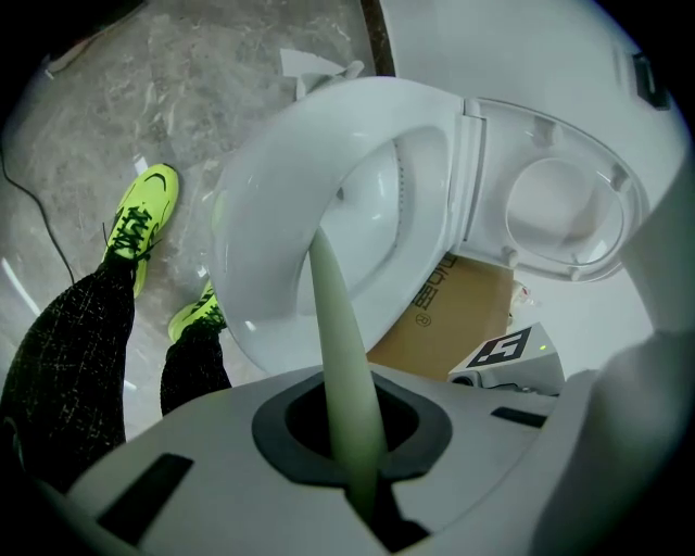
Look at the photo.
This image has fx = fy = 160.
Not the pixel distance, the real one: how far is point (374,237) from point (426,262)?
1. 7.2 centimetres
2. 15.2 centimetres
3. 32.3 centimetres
2.
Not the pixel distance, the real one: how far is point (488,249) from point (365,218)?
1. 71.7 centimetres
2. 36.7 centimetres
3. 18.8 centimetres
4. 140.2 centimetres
2.
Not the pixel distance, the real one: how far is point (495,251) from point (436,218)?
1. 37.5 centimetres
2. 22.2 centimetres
2.
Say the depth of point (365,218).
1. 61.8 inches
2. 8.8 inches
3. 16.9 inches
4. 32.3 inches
3.
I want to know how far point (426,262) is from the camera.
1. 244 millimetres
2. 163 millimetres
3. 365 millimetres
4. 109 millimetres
3.
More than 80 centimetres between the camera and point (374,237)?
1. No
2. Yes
1.
